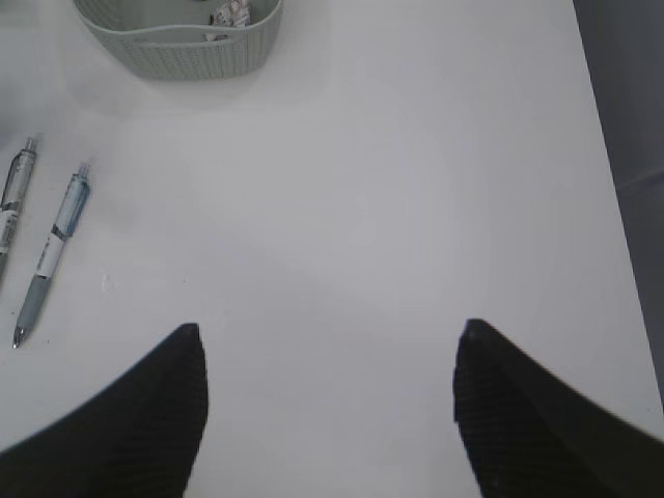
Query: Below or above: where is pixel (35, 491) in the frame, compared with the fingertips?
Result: below
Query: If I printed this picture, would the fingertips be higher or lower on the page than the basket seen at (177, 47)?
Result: lower
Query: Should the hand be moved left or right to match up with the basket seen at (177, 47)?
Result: left
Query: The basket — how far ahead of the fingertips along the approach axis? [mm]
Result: about 296 millimetres
